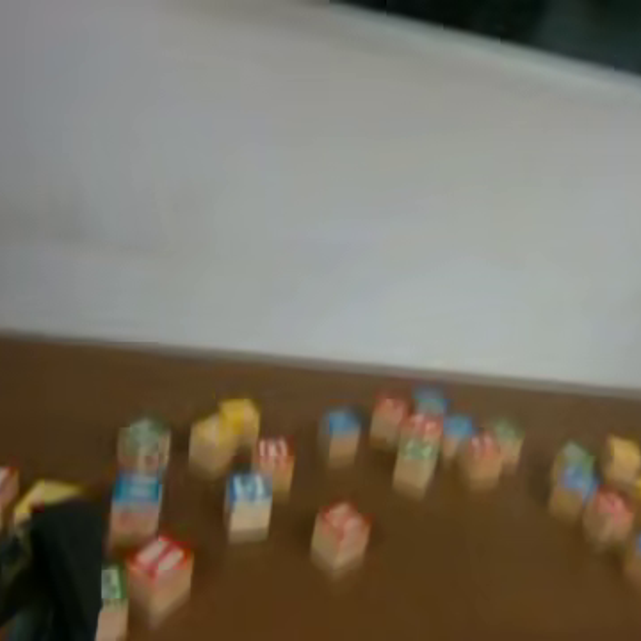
(1) With the camera turning leftward, would whatever is at the centre of the current view leave the shot later or earlier than the wooden cube near <139, 488>?
Solution: earlier
(2) Does the right side of the frame lie nearer to the block near <159, 567> than the left side does?
Solution: no
